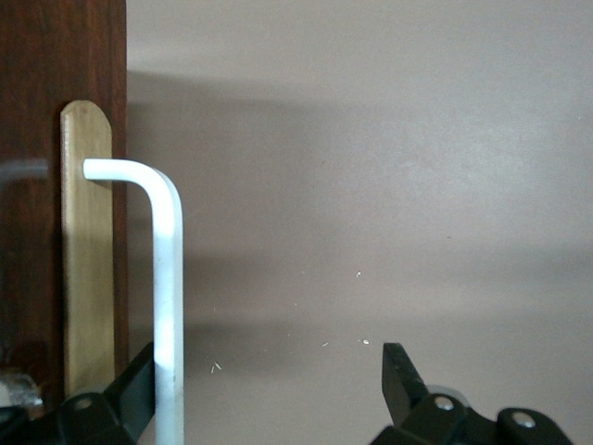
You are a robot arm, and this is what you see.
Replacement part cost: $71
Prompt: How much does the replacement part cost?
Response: $71

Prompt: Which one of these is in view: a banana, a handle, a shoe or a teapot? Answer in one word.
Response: Handle

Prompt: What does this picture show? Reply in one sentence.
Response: A white bent bar sticks out from a light wooden strip on a dark brown wooden panel, with a plain grey surface behind it and black gripper fingers at the bottom.

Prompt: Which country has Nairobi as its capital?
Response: Kenya

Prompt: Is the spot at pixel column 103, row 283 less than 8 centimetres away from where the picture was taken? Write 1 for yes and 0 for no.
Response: 0

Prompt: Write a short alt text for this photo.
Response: White handle on dark wood

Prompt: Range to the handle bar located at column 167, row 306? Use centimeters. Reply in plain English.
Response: Roughly 12.9 centimetres.

